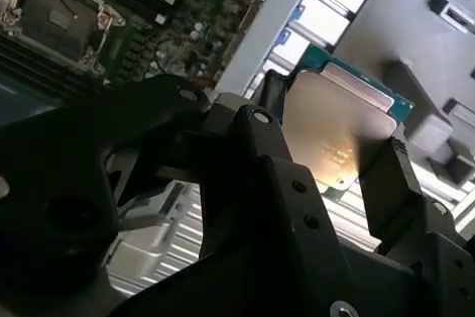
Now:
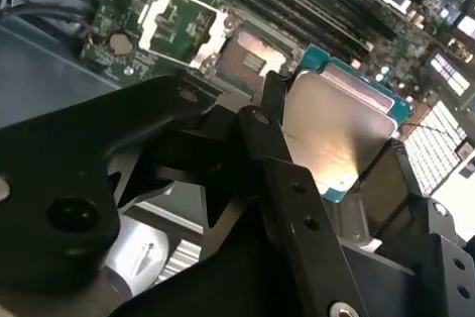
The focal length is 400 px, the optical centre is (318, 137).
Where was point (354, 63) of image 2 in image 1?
[158, 17]
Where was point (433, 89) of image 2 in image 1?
hidden
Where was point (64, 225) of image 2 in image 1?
on the gripper
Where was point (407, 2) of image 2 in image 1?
out of view
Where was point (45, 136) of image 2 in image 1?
on the gripper
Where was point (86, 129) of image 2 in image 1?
on the gripper
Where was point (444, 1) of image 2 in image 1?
out of view
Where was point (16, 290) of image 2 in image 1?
on the gripper
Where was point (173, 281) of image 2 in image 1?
on the gripper
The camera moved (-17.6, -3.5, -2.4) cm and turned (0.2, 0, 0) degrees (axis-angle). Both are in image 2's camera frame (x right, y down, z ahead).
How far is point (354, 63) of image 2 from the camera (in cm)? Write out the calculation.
Same point in image 1: (158, 17)
Lens distortion: small
Without the rotation = (158, 17) rotated by (-0.2, 0, 0) degrees = (158, 19)
Parallax in x = 158 - 354 = -196 px
Pixels from centre = 158 - 318 = -160 px
Depth = (focal length × move right - pixels from centre × move ahead) / parallax = (400 × (-17.6) - (-160) × (-2.4)) / (-196) = (-7040 - 384) / (-196) = -7424 / (-196) = 37.9 cm
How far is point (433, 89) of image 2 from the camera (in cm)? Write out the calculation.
Same point in image 1: hidden, so can't triangulate
Estimated depth ≈ 38.8 cm
